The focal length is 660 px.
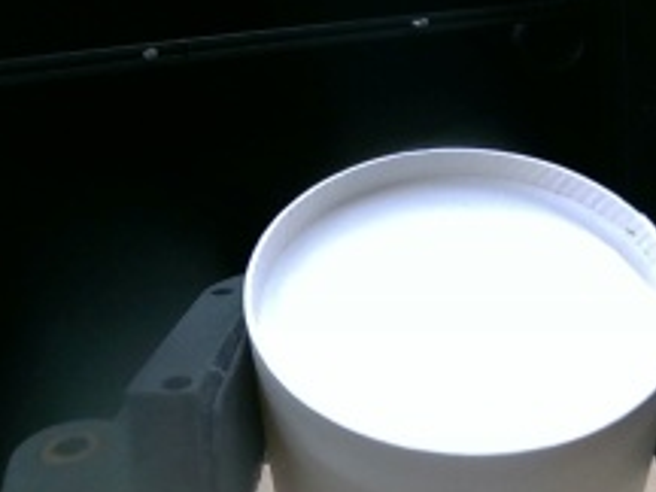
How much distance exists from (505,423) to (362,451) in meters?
0.015

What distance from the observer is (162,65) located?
1150mm

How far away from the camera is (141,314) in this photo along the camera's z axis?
47.10 inches

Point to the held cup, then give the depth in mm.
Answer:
(463,417), 69 mm

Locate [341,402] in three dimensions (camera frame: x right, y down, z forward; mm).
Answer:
(2, 17, 72)

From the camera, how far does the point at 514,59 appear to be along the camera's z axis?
134.0cm

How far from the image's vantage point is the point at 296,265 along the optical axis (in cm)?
9.0

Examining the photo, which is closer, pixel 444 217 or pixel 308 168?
pixel 444 217

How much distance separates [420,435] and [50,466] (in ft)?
0.120

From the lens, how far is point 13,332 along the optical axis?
1134 mm

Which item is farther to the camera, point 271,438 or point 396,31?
point 396,31

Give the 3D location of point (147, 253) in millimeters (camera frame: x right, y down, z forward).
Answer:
(-308, 15, 1183)

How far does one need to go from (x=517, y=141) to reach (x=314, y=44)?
0.467 m

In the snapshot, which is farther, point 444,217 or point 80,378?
point 80,378

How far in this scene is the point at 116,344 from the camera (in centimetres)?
119.1

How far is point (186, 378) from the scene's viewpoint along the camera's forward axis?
74mm

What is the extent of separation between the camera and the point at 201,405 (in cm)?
7.1
